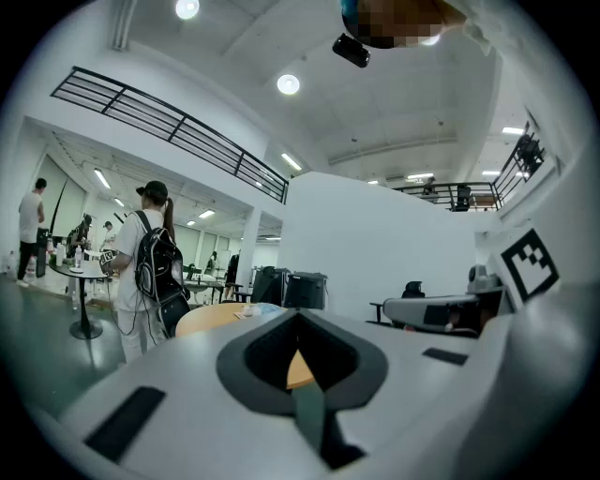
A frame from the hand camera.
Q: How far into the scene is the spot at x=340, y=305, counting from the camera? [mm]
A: 2258 mm.
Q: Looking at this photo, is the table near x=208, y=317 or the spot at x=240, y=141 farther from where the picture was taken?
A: The spot at x=240, y=141.
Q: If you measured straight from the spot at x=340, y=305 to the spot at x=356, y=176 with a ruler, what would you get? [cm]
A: 636.4 cm.
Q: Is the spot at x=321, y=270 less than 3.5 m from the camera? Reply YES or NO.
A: YES.
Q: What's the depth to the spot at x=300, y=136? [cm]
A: 427.5 cm.
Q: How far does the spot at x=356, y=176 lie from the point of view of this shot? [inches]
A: 253.7 in.
